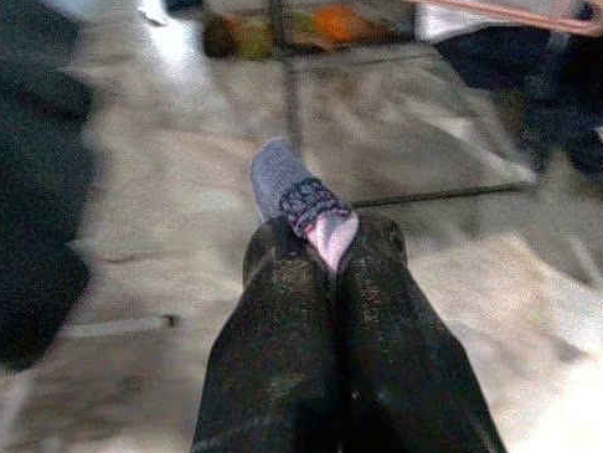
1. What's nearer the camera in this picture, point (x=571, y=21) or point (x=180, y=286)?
Point (x=571, y=21).
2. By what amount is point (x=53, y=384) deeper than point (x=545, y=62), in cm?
Approx. 30.9 cm.
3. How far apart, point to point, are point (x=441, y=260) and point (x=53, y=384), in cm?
Approx. 71.5 cm.
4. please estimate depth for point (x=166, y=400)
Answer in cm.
Approx. 81.7 cm.
